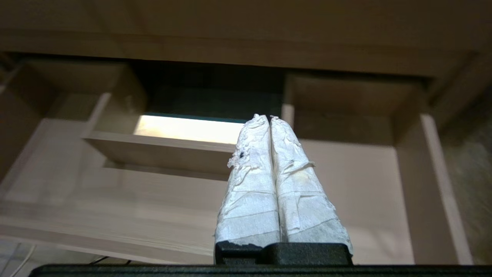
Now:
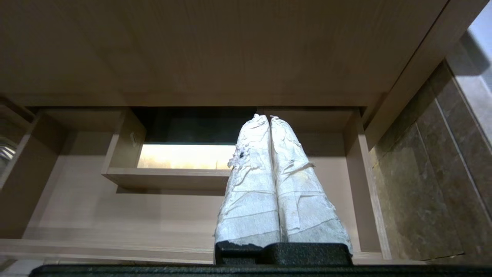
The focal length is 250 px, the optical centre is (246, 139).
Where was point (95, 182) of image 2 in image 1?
[79, 151]
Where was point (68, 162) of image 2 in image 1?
[52, 126]
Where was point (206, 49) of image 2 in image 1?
out of view
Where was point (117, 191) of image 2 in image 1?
[104, 165]
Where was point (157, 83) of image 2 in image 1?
[160, 19]
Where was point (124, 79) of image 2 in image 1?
[117, 10]
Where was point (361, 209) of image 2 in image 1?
[421, 214]
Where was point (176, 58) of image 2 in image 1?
out of view
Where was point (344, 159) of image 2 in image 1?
[393, 148]
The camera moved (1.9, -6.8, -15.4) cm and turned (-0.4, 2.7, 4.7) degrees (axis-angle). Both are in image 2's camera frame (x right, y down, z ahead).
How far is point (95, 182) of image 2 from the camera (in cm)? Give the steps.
Same point in image 1: (79, 151)
Lens distortion: small
Without the rotation = (79, 151) rotated by (0.4, -2.7, -4.7) degrees = (63, 164)
Disparity in x = 63 - 95 = -32 px
Pixels from centre = 63 - 246 = -183 px
Depth = (focal length × move right - pixels from centre × move ahead) / disparity = (250 × 1.9 - (-183) × (-15.4)) / (-32) = (475 - 2818.2) / (-32) = -2343.2 / (-32) = 73.2 cm
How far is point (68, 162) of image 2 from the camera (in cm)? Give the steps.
Same point in image 1: (52, 126)
Lens distortion: small
Without the rotation = (52, 126) rotated by (0.4, -2.7, -4.7) degrees = (32, 141)
Disparity in x = 32 - 68 = -36 px
Pixels from centre = 32 - 246 = -214 px
Depth = (focal length × move right - pixels from centre × move ahead) / disparity = (250 × 1.9 - (-214) × (-15.4)) / (-36) = (475 - 3295.6) / (-36) = -2820.6 / (-36) = 78.3 cm
